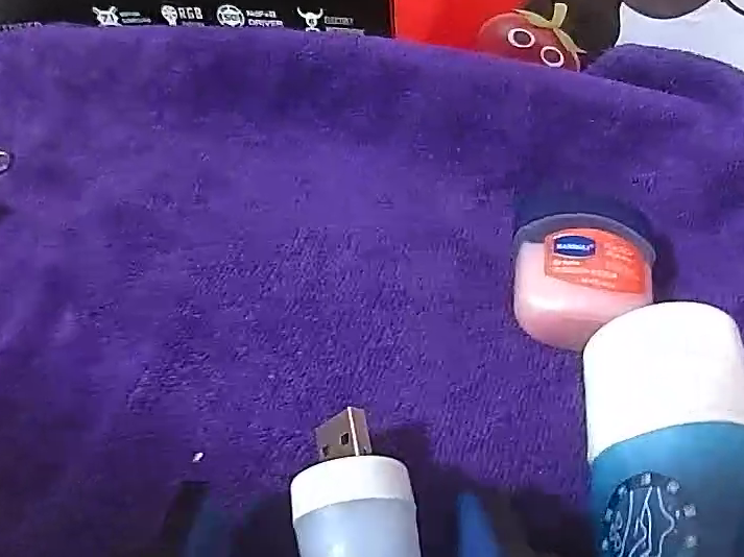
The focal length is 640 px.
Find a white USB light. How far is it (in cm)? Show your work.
Position in the image: (356, 525)
Opposite edges: (291, 515), (412, 490)
Size in the image = sqrt((412 - 291)^2 + (515 - 490)^2) = 124 px
Real size: about 2.3 cm
Depth = focal length * real size / size in the image = 640 * 2.3 / 124 = 11.9 cm
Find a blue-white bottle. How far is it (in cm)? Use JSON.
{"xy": [677, 462], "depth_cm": 9.5}
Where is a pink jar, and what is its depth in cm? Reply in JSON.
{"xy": [589, 280], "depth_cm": 13.6}
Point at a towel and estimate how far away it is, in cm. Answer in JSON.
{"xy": [223, 306], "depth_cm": 16.6}
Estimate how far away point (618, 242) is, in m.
0.140
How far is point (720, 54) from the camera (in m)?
0.149
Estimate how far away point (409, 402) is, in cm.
14.5
